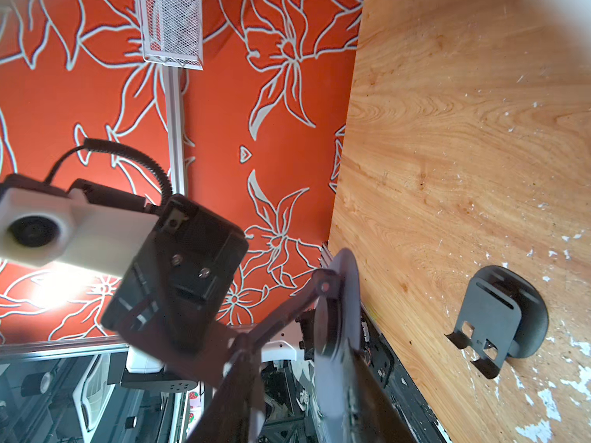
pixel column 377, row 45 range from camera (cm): 52.6
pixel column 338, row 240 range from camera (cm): 72.2
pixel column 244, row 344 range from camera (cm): 17.1
